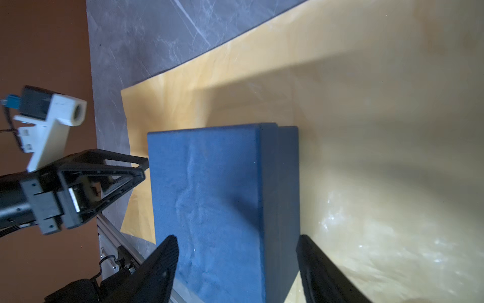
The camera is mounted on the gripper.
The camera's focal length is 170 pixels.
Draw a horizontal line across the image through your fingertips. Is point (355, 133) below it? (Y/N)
N

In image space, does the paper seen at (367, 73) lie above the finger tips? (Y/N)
Y

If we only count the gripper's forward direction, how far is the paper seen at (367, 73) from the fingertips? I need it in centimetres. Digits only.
7.1

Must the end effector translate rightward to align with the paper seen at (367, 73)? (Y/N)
Y

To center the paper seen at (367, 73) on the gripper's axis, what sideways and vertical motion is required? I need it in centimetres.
9.4 to the right, then 7.8 up

